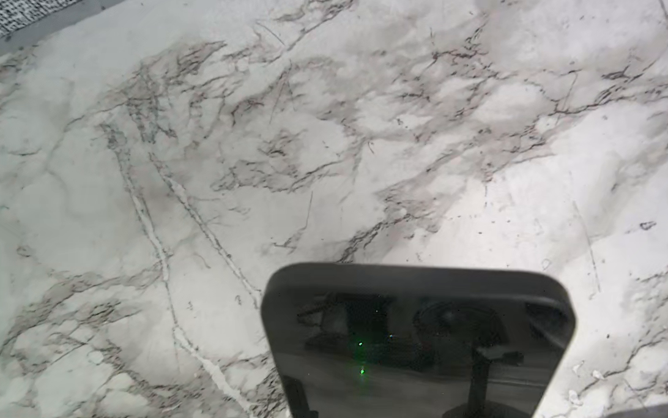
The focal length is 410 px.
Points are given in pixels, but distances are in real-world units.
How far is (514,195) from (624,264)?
7.2cm

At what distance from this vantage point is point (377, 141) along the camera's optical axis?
0.267 metres

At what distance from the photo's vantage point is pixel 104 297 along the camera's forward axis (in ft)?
0.930

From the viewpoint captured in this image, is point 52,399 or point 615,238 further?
point 52,399

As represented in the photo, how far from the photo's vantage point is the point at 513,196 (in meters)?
0.245

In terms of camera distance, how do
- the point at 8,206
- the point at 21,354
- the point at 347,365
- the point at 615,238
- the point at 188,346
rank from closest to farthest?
the point at 347,365 < the point at 615,238 < the point at 188,346 < the point at 21,354 < the point at 8,206

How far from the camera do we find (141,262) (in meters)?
0.283

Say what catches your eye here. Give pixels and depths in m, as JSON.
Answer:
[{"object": "black phone", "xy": [414, 373], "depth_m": 0.096}]

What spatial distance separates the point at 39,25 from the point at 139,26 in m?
0.079

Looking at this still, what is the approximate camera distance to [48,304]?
0.290 metres

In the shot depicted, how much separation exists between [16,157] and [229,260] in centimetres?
17.7

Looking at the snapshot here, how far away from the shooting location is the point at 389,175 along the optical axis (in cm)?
26.2

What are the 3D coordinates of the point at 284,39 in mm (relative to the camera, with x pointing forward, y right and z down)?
(293, -31, -106)

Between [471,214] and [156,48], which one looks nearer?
[471,214]

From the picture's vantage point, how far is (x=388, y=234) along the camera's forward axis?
0.255m

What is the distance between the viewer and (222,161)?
11.23 inches

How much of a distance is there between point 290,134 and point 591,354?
0.223 meters

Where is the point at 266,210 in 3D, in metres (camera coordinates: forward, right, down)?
(0.273, -0.042, 0.002)
